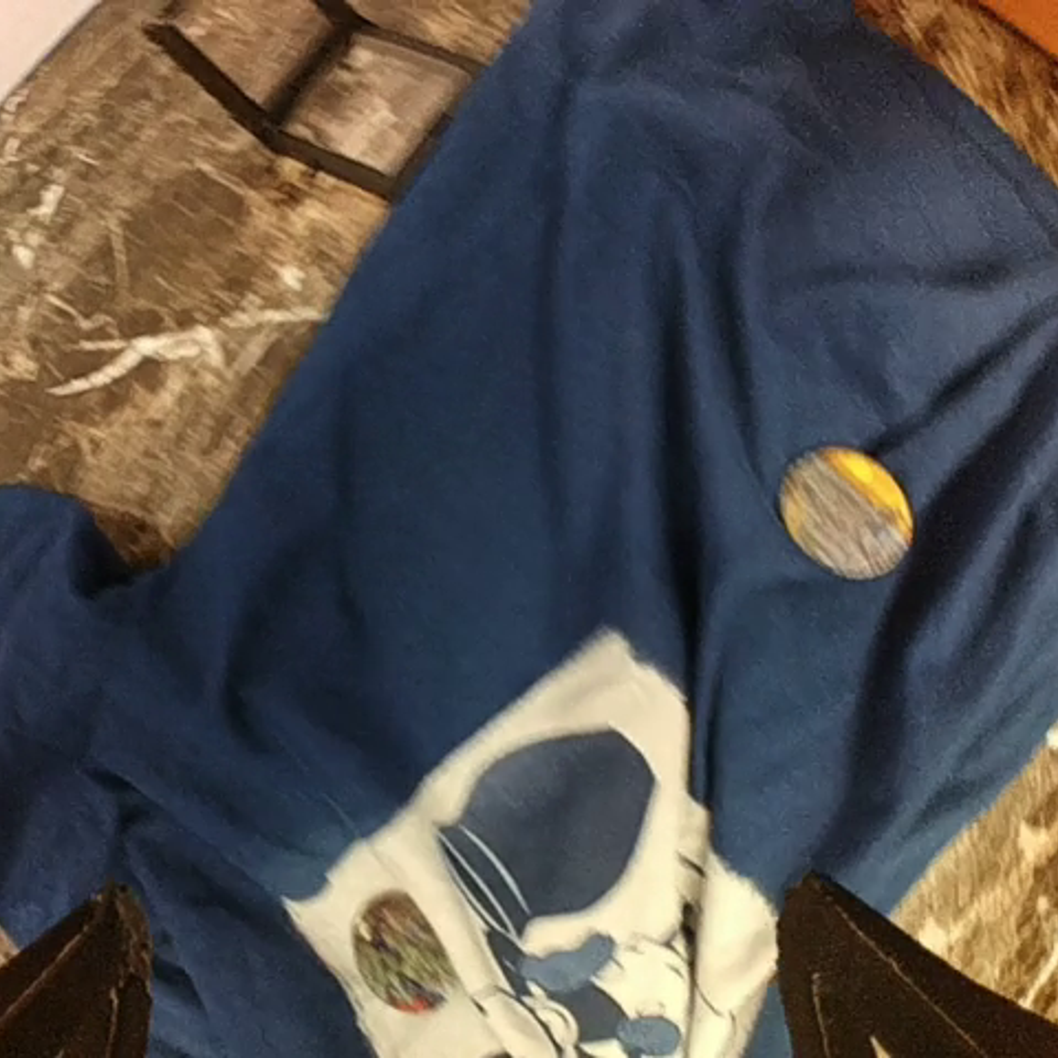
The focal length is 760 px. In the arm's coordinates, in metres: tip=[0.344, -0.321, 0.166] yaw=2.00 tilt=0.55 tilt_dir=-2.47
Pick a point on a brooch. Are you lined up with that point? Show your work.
Brooch: at (845, 512)
Where the gripper would land: (527, 755)
Gap right in the picture ≈ 0.103 m
Gap up in the picture ≈ 0.072 m
Picture right, in the arm's axes = (cos(yaw), sin(yaw)) = (cos(2.00), sin(2.00)) = (-0.416, 0.909)
Picture up, in the arm's axes = (-sin(yaw), cos(yaw)) = (-0.909, -0.416)
Move = gap right × picture right + gap up × picture up = 0.103 × (-0.416, 0.909) + 0.072 × (-0.909, -0.416) = (-0.108, 0.064) m
Goal = tip + move = (0.344, -0.321) + (-0.108, 0.064) = (0.236, -0.257) m
Length of the move = √((-0.108)² + 0.064²) = 0.126 m
Lined up (within 0.02 m)? 0.126 ≥ 0.02, so no
